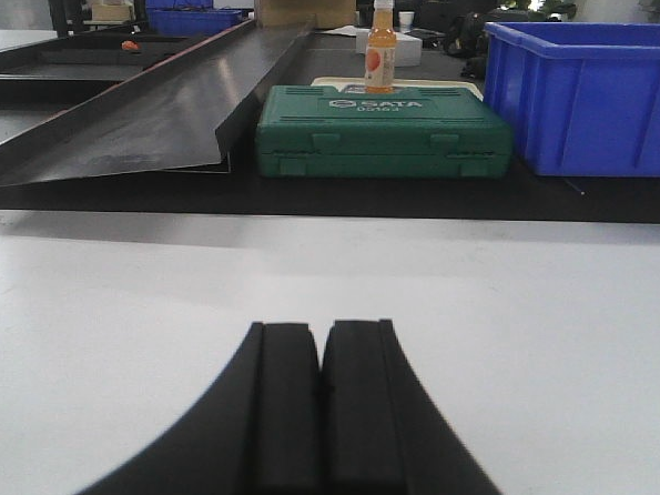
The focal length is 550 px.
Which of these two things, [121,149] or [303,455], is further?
[121,149]

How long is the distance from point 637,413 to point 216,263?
0.412m

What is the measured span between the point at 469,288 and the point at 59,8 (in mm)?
2741

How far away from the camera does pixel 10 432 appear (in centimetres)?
38.6

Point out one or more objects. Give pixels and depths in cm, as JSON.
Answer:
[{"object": "bare white table", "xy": [534, 301], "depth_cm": 55.2}]

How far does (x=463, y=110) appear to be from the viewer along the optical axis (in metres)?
0.787

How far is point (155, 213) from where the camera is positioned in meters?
0.727

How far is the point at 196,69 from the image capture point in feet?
4.716

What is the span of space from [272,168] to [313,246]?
0.147 metres

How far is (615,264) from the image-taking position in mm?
623

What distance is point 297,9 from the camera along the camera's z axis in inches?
99.52

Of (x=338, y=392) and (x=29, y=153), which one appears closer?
(x=338, y=392)

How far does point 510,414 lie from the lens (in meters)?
0.414

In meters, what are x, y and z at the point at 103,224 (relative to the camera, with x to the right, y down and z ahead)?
(-0.287, -0.029, 0.691)

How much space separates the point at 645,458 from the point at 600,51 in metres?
0.489

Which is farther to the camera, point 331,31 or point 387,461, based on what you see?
point 331,31

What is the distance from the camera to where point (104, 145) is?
2.598 ft

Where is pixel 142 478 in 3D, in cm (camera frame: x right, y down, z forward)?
(-2.4, 2.9, 7.0)
